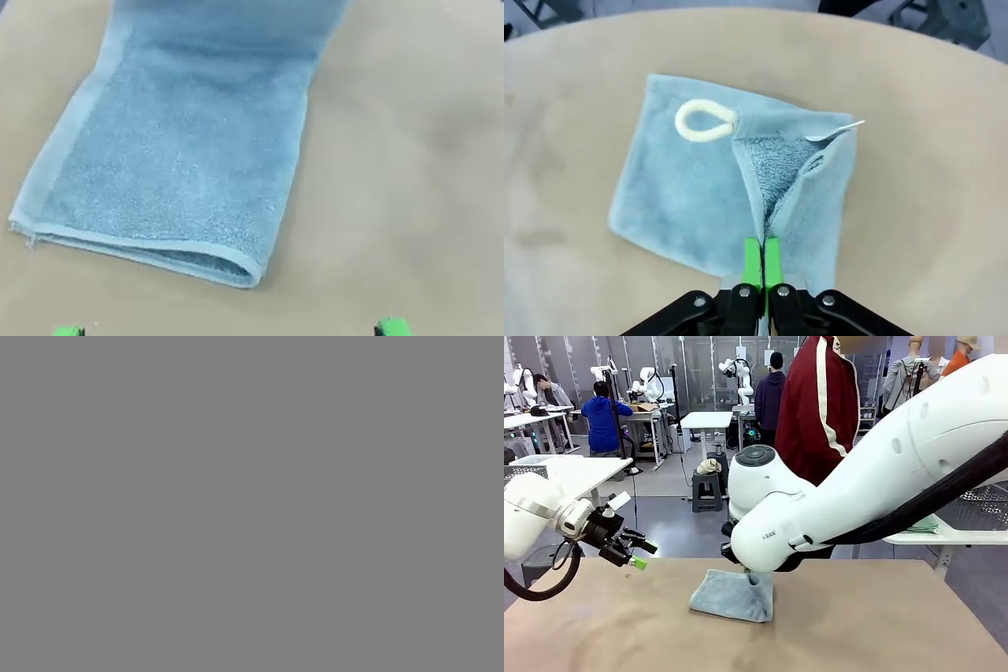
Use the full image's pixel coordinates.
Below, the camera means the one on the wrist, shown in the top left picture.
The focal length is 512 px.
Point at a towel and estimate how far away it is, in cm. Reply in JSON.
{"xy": [189, 130], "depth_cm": 38.0}
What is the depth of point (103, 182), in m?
0.34
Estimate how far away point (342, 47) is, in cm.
47.2
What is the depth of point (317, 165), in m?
0.38
